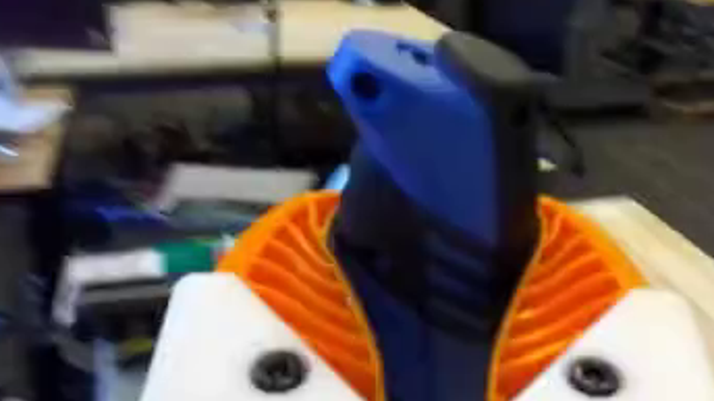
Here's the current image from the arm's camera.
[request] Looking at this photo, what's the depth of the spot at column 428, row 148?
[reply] About 0.15 m
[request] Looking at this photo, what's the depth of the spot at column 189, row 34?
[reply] About 2.61 m
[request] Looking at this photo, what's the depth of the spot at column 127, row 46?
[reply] About 2.43 m
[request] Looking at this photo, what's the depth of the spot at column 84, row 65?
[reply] About 2.20 m
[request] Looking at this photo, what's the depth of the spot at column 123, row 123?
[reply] About 3.08 m
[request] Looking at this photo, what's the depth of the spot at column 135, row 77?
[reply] About 2.21 m
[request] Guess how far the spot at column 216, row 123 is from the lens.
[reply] About 3.10 m
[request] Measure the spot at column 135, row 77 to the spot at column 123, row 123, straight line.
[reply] About 0.92 m
